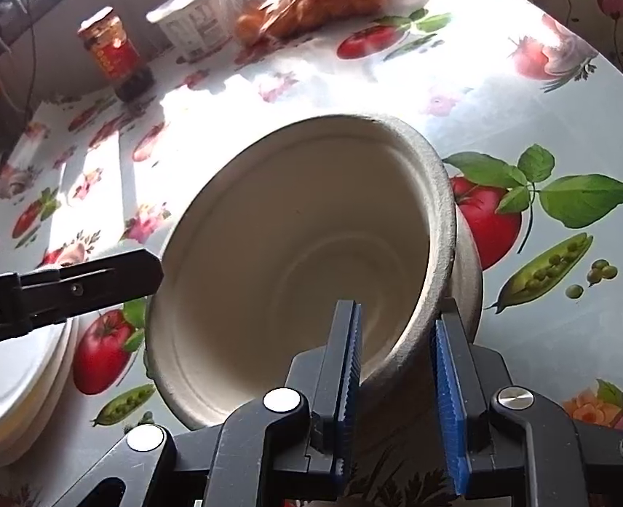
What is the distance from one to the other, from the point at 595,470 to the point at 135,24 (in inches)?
34.94

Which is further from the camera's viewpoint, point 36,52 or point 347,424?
point 36,52

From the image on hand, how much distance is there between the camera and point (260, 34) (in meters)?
0.49

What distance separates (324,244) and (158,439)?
0.448 feet

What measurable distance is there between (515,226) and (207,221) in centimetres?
14.7

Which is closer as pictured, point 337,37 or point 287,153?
point 287,153

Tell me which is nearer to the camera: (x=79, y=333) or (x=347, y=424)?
(x=347, y=424)

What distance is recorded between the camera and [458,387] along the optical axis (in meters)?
0.09

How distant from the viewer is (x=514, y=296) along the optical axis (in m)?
0.18

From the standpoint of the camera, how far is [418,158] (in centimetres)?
14.3

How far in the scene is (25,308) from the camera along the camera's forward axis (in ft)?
0.38

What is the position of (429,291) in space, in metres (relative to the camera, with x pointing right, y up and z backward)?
(0.031, -0.010, -0.115)

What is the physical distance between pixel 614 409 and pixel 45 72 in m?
1.01

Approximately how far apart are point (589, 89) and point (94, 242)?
1.377ft

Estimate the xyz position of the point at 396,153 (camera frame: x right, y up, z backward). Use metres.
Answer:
(0.031, 0.037, -0.162)

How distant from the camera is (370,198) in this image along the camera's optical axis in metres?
0.18

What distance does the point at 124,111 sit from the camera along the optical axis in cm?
59.0

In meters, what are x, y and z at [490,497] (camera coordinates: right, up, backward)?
(0.030, -0.045, -0.068)

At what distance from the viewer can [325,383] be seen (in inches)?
3.55

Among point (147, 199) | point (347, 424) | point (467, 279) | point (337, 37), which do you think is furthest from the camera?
point (337, 37)

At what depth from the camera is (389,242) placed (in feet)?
0.59

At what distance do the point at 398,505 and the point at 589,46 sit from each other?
29.2 centimetres

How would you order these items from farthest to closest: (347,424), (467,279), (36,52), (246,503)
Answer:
(36,52) → (467,279) → (347,424) → (246,503)
